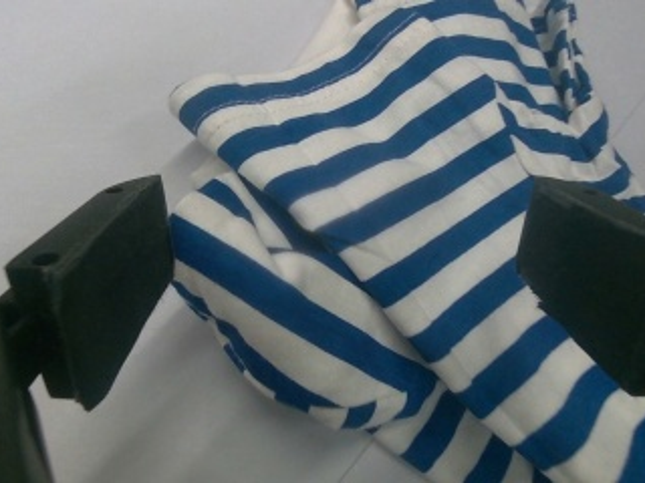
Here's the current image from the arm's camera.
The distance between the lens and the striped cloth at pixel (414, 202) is 13.0 cm.
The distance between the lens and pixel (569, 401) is 11.5 cm.
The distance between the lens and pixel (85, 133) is 15.2 cm.
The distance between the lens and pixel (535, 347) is 12.2 cm.
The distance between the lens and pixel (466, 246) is 13.4 cm.
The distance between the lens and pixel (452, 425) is 12.9 cm.
